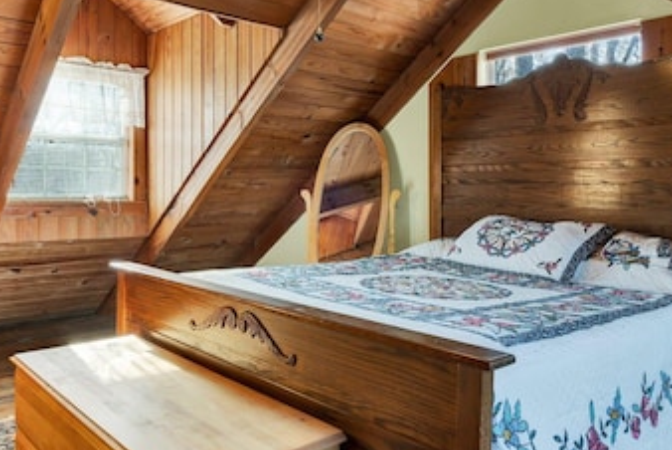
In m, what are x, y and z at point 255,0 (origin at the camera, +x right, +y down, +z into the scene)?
(-0.44, -1.20, 3.03)

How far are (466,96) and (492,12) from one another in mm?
527

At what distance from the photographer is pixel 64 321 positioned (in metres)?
4.61

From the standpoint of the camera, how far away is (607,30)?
3138 millimetres

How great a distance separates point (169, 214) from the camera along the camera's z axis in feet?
14.0

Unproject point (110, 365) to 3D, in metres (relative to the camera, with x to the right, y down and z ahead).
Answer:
(-0.74, 0.45, 1.86)

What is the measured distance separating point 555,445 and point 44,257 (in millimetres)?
3672

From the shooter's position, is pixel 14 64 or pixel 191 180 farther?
pixel 191 180

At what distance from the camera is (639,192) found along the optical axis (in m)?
2.99

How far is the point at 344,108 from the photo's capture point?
397cm

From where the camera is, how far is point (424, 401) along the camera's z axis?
1310mm

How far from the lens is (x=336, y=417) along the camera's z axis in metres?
1.51

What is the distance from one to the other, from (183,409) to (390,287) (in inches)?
44.2

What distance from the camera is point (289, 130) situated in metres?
3.84

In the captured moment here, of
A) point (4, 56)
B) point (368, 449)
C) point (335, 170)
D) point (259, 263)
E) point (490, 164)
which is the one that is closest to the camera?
point (368, 449)

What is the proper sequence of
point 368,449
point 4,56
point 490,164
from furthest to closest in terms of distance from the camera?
point 490,164, point 4,56, point 368,449

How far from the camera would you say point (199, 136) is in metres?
3.91

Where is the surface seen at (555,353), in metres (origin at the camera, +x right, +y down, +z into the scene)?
(0.54, 0.32, 1.53)

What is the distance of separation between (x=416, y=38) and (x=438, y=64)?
23 cm

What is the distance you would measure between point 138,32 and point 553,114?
3.11 metres

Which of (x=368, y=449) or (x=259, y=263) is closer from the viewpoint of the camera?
(x=368, y=449)

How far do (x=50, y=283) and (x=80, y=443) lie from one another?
3.18m

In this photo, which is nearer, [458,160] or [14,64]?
[14,64]
